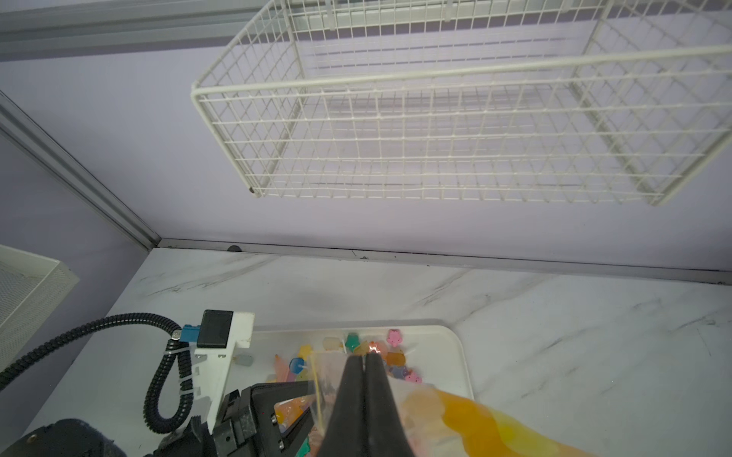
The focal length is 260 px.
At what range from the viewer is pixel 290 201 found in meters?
0.460

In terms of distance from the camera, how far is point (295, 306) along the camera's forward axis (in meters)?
0.464

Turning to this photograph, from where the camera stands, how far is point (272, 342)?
1.399 ft

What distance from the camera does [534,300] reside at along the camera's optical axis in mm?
433

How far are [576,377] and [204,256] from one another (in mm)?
684

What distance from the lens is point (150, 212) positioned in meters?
0.535

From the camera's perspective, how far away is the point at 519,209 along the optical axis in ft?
1.340

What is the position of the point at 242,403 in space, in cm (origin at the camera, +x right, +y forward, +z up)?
(-10.0, 21.6, -14.1)

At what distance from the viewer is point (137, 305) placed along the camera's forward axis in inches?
19.62

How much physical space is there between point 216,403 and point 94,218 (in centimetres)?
51.1

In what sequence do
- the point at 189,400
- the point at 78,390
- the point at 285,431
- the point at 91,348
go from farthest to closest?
the point at 91,348, the point at 78,390, the point at 285,431, the point at 189,400

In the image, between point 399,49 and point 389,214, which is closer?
point 399,49

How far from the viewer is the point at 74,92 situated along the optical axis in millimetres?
348

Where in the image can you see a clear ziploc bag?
[427, 398]

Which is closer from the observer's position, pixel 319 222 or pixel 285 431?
pixel 285 431

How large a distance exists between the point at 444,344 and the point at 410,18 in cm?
39.6

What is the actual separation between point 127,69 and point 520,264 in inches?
25.97

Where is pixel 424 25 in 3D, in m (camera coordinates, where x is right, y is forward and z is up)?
(0.056, 0.230, 0.165)
